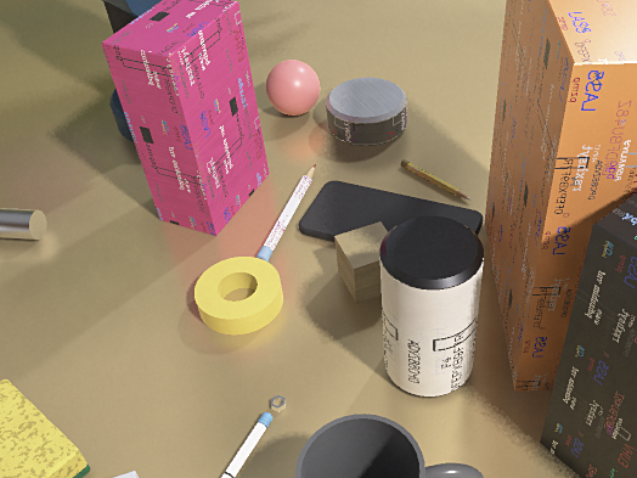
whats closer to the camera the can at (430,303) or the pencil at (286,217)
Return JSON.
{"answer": "can"}
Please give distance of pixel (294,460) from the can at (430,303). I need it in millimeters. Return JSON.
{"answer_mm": 147}
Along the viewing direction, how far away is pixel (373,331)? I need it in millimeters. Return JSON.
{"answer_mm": 546}
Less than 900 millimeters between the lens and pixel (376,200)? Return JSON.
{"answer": true}
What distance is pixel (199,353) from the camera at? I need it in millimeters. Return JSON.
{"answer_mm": 548}
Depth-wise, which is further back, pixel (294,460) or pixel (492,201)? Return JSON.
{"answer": "pixel (492,201)"}
